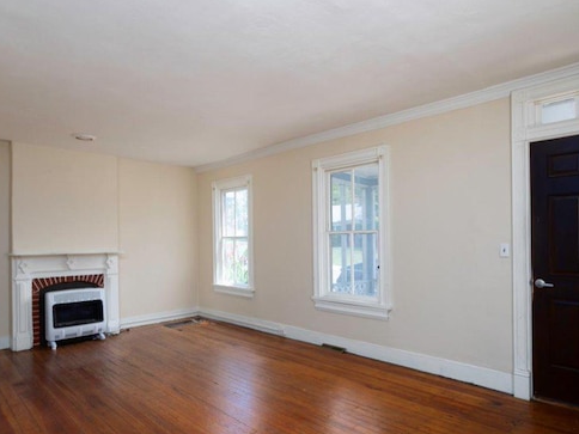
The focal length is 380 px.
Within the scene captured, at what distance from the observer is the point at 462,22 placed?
7.60 ft

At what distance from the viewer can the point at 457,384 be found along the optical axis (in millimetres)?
3369

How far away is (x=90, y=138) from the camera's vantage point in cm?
463

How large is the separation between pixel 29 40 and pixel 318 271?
11.5 feet

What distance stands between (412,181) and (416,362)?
181 cm

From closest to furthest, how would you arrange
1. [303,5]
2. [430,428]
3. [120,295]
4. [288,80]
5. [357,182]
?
[303,5]
[430,428]
[288,80]
[357,182]
[120,295]

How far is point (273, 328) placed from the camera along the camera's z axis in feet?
17.1

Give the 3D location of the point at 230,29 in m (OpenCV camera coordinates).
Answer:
(-0.36, -1.12, 2.34)

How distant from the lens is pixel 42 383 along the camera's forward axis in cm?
350

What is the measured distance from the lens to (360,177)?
440 cm

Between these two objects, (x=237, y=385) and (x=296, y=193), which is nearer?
(x=237, y=385)

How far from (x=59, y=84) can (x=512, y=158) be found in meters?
3.74

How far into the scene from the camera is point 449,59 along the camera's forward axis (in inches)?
110

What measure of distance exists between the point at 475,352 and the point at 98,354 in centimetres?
405

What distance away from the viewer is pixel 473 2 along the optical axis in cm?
213

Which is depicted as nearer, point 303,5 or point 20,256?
point 303,5

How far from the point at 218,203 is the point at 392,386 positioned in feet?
13.2

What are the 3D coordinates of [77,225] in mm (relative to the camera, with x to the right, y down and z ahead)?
(-2939, 121, 5257)

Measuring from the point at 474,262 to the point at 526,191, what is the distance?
0.73 meters

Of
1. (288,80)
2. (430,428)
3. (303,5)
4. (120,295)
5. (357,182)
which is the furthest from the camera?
(120,295)

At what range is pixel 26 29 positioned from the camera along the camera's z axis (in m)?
2.27

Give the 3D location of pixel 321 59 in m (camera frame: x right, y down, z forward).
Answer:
(0.22, -1.12, 2.75)
